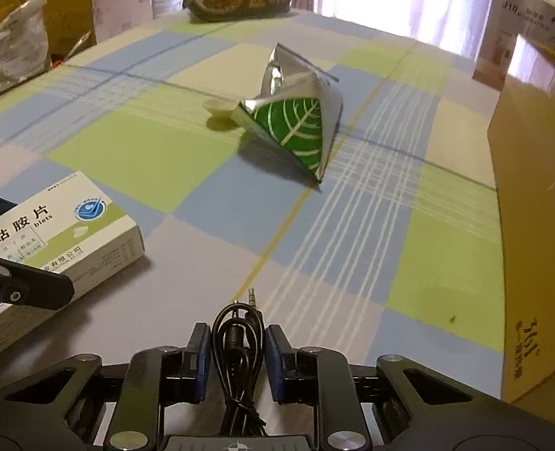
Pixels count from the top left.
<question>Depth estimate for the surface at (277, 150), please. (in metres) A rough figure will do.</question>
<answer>0.30 m</answer>
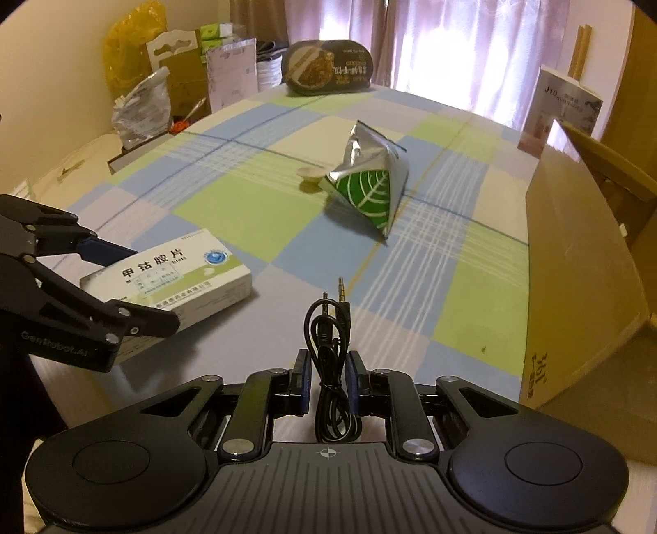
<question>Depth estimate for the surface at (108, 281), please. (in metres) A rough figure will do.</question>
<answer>0.18 m</answer>
